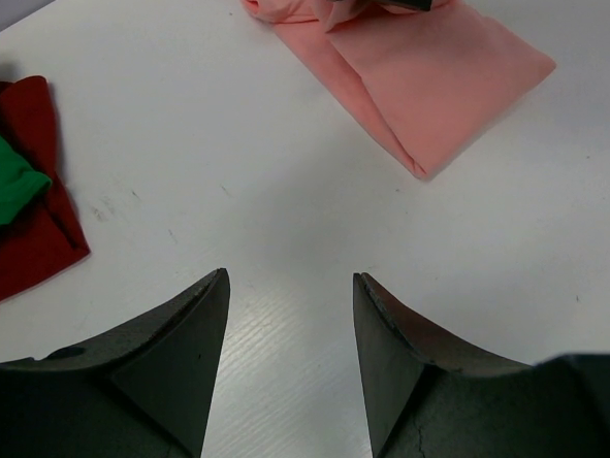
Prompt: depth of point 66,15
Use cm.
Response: ~44.9 cm.

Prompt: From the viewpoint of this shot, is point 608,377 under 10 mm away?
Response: No.

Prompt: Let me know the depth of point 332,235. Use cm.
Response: ~36.5 cm.

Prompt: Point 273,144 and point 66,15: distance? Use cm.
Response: ~28.9 cm.

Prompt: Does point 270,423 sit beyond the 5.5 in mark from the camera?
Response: Yes.

